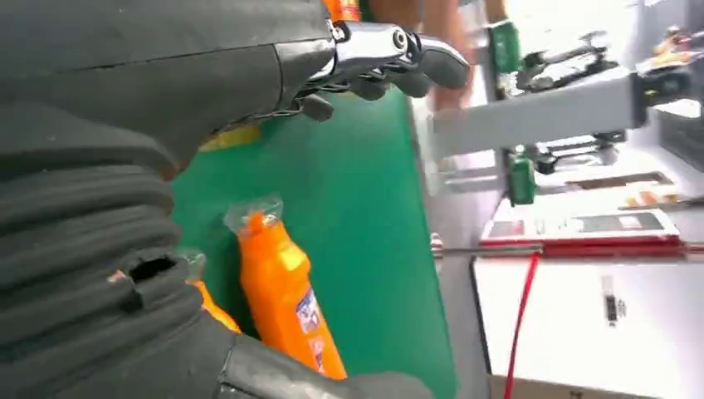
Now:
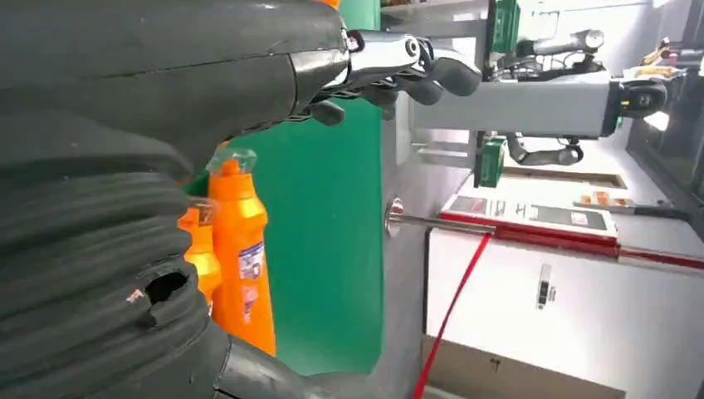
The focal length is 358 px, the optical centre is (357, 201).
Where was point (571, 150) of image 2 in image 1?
[606, 149]
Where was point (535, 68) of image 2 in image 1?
[548, 77]
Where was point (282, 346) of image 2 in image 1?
hidden
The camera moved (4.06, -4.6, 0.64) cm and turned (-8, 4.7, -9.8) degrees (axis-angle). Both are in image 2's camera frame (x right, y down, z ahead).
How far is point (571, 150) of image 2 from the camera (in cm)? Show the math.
Same point in image 1: (606, 149)
Lens distortion: small
Corrected for the turn = (606, 149) rotated by (8, -4.7, 9.8) degrees = (579, 141)
Parallax in y = 141 - 150 = -9 px, too small to triangulate
Depth by eye ~ 179.3 cm
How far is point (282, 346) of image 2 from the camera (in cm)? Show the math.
Same point in image 1: hidden, so can't triangulate
Depth by eye ~ 59.6 cm
